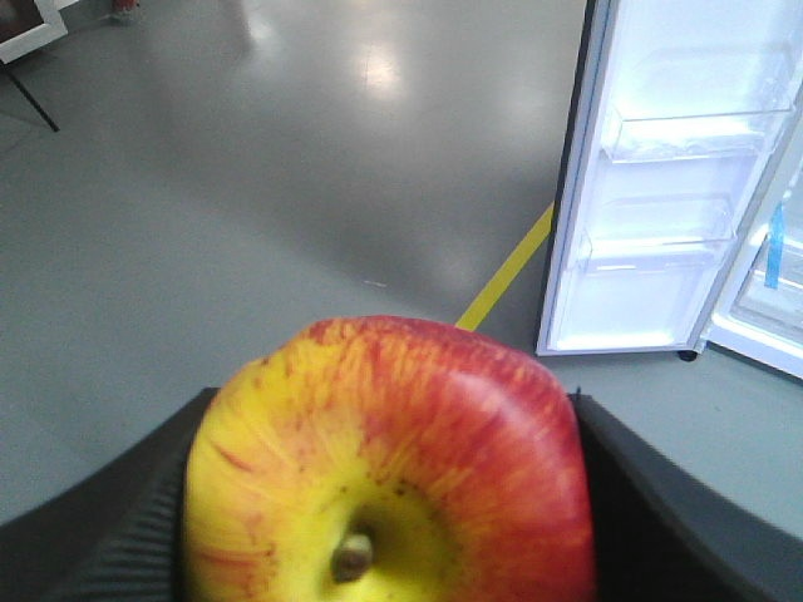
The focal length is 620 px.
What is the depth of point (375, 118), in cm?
245.1
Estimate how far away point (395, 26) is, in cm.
301.8
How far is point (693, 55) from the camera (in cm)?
97.6
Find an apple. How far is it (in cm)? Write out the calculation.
Position in the image: (390, 465)
Opposite edges: (188, 459), (582, 459)
Size in the image = 582 - 188 = 394 px
Actual size ≈ 5.9 cm
Depth = focal length · actual size / size in the image = 620 · 5.9 / 394 = 9.3 cm
